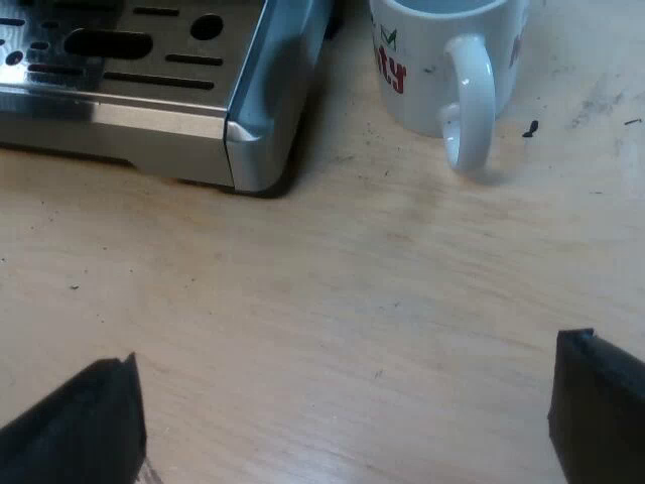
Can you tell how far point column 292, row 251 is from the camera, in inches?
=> 13.7 in
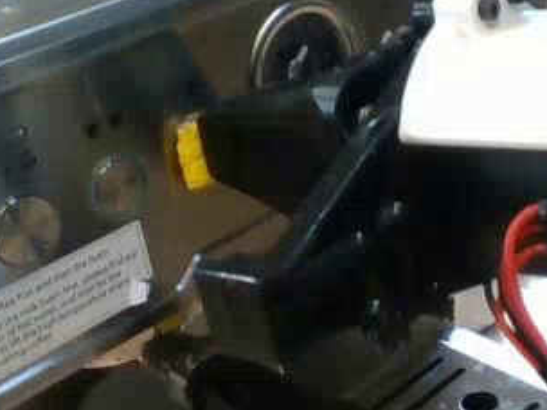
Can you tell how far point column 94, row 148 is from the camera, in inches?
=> 12.1 in
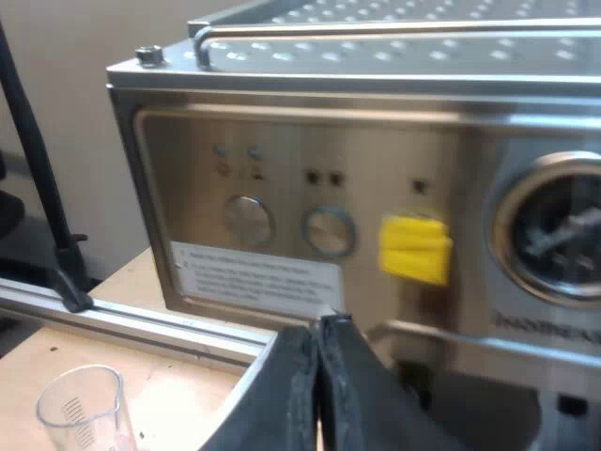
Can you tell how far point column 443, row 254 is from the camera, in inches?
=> 7.4 in
